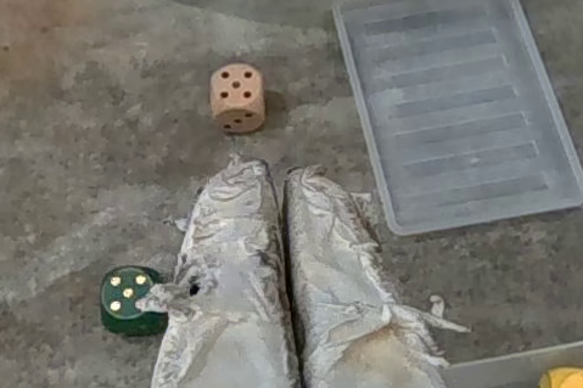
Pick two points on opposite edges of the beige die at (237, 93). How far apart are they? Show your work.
Actual span ~ 6.7 cm
Edge pixels: (237, 63), (237, 134)
Span in the image = 134 - 63 = 71 px
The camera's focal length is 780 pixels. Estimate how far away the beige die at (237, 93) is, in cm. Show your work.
Depth = focal length * actual span / span in the image = 780 * 6.7 / 71 = 73.6 cm
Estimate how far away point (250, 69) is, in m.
0.742
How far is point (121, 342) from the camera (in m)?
0.704
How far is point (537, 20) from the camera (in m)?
0.794
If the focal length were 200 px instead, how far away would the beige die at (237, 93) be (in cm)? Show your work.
Depth = focal length * actual span / span in the image = 200 * 6.7 / 71 = 18.9 cm
